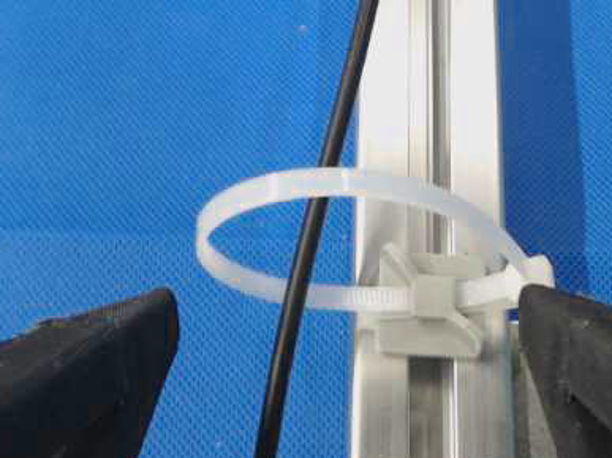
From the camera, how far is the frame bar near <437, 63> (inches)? Approximately 8.4 in.
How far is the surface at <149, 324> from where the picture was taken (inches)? The camera is 5.6 in from the surface at <149, 324>.
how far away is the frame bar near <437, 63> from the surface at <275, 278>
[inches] Best guess: 2.6 in.
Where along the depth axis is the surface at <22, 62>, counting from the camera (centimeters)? It's roughly 24.9 cm from the lens.
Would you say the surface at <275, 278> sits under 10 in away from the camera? Yes.
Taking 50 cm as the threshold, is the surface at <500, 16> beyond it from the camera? No.
